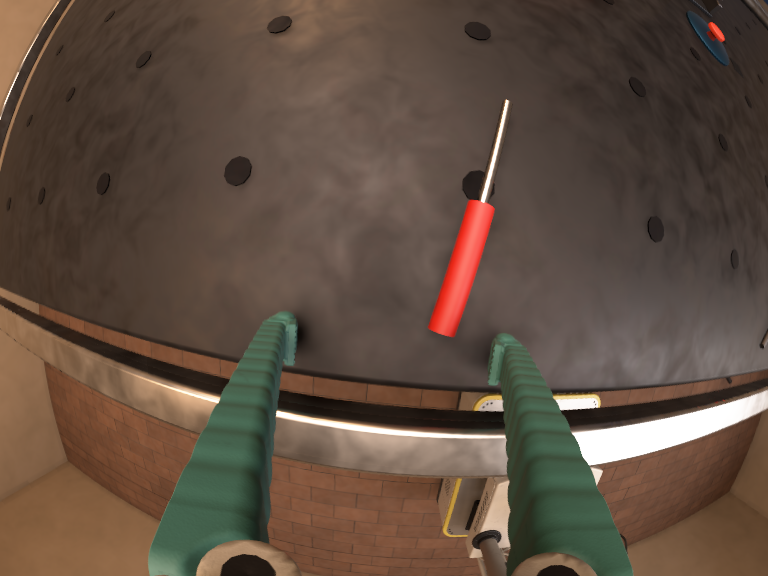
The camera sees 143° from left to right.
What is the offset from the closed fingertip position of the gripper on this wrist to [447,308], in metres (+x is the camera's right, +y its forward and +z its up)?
(0.049, -0.020, 0.039)

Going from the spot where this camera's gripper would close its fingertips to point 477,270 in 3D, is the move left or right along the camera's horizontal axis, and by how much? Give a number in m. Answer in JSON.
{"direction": "right", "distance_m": 0.085}

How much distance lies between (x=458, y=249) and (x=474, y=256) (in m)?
0.016

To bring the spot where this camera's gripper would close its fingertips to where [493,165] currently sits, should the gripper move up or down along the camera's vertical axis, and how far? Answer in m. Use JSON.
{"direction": "up", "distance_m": 0.180}

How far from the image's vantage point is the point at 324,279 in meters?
0.306

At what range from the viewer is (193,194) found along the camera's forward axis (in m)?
0.306

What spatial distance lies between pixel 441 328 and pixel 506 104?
0.249 metres

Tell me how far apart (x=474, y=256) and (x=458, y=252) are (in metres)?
0.015

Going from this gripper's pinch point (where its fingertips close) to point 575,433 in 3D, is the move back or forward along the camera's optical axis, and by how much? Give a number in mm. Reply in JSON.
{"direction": "back", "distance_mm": 46}

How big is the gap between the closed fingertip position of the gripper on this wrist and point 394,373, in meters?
0.032

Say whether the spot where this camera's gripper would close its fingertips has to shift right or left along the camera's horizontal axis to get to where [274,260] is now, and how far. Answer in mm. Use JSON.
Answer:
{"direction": "left", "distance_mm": 124}

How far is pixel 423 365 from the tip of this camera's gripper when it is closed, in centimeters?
3.9

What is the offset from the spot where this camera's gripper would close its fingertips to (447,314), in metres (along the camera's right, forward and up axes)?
(0.049, -0.021, 0.034)

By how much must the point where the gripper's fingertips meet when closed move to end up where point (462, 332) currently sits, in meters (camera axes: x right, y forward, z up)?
(0.070, 0.007, 0.012)

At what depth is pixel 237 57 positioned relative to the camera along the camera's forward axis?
0.296 metres

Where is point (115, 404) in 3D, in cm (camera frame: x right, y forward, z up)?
(-159.6, 123.5, -69.2)

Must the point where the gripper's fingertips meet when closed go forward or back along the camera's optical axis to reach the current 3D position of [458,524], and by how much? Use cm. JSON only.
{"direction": "forward", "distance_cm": 61.0}

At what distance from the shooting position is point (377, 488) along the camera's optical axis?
1.199m

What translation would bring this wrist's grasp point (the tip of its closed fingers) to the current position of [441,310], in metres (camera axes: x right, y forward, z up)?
(0.043, -0.018, 0.037)

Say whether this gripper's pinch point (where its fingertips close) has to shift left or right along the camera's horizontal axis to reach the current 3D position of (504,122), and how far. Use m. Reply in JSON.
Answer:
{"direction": "right", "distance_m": 0.117}
